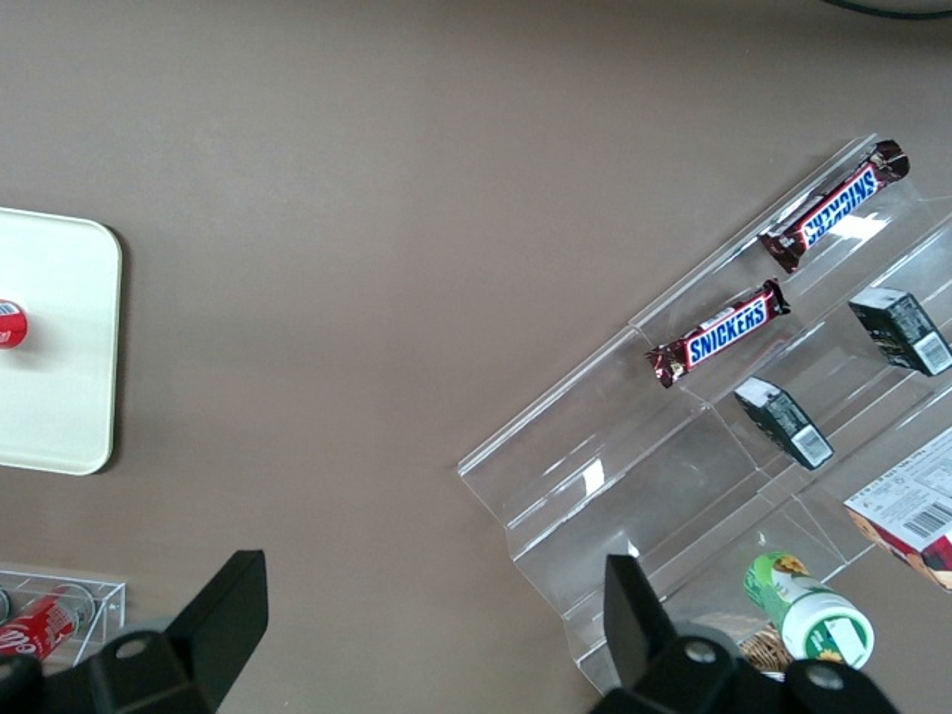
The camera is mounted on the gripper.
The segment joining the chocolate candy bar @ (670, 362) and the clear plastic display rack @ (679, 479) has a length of 6 inches.
